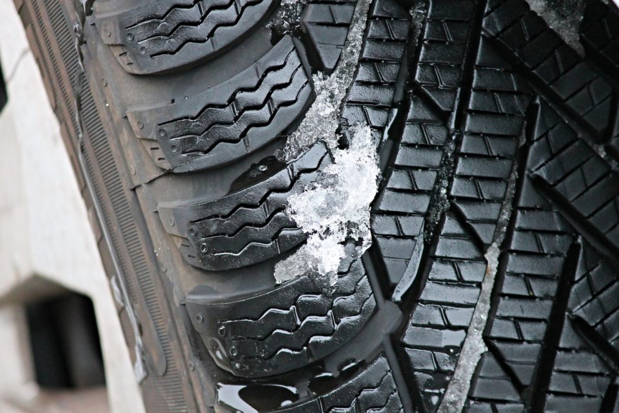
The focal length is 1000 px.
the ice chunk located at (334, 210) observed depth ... 26.7 cm.
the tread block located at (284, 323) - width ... 2.2 cm.
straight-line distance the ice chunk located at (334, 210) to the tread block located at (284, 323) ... 3.3 cm.
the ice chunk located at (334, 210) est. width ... 2.1 cm.
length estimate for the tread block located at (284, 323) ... 4.7 cm.
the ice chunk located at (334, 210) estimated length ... 4.7 cm.
